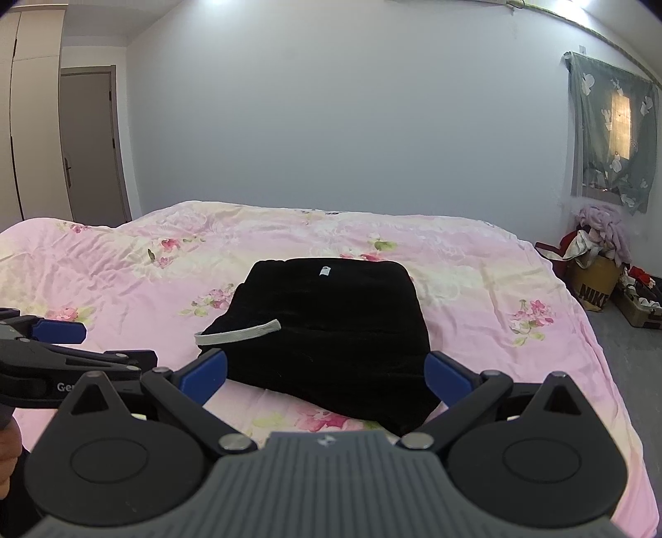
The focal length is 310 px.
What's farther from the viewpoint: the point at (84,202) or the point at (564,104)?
the point at (84,202)
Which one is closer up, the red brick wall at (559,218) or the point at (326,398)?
no red brick wall in this image
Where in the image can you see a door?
(89,145)
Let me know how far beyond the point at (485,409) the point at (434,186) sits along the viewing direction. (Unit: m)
about 1.8 meters
